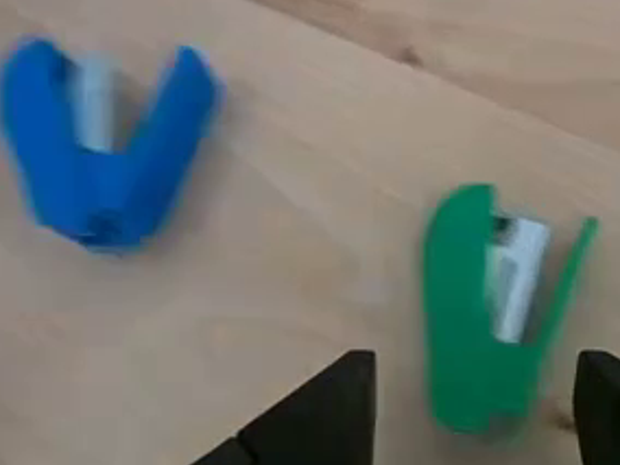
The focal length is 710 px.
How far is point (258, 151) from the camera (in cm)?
13.9
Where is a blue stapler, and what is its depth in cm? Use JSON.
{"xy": [99, 188], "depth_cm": 12.2}
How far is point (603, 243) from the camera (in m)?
0.125
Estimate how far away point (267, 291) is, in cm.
13.1
